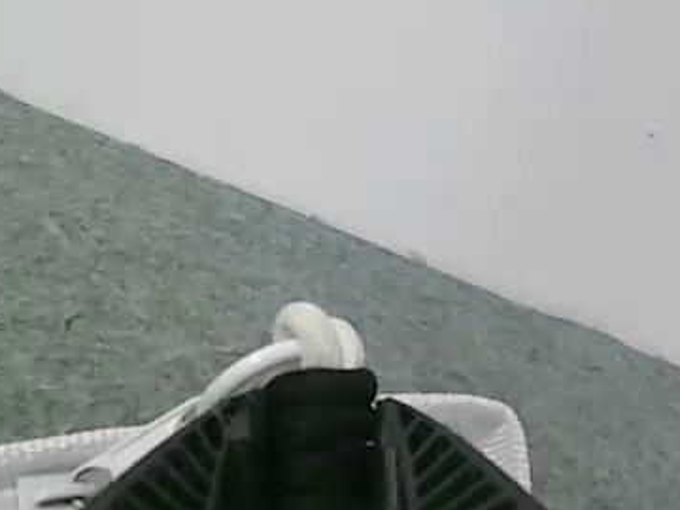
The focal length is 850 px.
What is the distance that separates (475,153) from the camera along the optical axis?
536mm

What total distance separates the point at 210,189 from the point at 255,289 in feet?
0.362

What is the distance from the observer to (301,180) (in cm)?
57.8

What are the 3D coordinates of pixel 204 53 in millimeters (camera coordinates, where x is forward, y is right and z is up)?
(552, -87, 130)

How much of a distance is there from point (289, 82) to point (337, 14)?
0.055 m

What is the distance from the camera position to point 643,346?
1.834ft

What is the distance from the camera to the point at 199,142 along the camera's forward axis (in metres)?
0.584

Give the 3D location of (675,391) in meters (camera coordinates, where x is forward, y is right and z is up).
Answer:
(0.523, 0.209, -0.085)

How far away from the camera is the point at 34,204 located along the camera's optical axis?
1.656 feet

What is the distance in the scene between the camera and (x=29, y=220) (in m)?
0.491

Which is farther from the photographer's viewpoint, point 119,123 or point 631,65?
point 119,123

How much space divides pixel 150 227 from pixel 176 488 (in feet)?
1.397

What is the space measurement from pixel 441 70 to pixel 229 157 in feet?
0.523

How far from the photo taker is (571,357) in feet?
1.716

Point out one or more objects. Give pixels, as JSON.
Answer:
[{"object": "slider", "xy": [67, 495]}]

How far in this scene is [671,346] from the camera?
55.5 centimetres

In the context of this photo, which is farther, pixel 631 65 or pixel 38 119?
pixel 38 119
